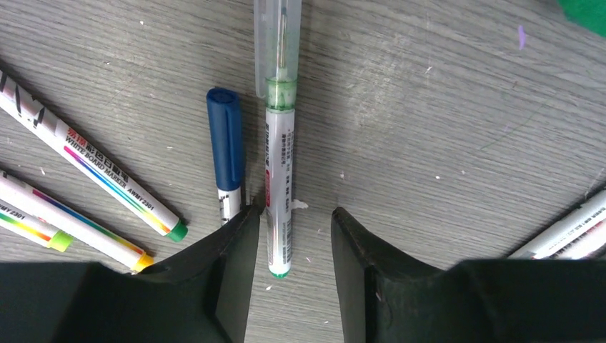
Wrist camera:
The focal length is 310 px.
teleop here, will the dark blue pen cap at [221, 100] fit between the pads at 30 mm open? Yes
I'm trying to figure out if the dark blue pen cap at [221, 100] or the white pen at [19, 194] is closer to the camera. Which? The dark blue pen cap
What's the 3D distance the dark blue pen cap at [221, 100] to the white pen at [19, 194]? 10.4 cm
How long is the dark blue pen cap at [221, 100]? 4.3 cm
